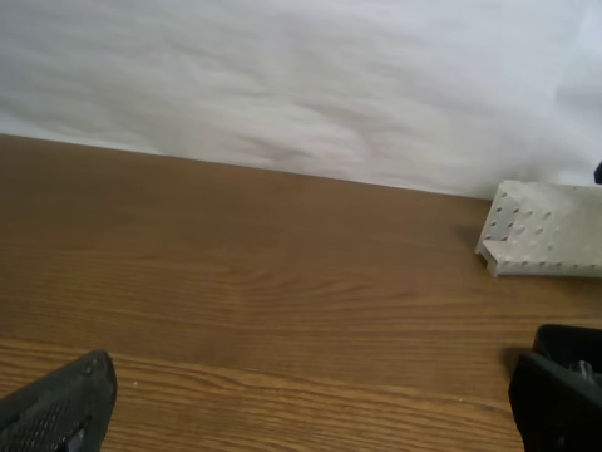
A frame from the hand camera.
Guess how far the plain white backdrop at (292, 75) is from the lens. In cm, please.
56.9 cm
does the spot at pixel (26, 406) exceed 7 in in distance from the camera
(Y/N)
N
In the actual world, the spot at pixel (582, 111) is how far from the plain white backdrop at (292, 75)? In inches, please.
16.2 in
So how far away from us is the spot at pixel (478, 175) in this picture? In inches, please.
24.3 in
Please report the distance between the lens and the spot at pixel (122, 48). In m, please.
0.571 m
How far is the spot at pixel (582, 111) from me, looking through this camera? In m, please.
0.559 m
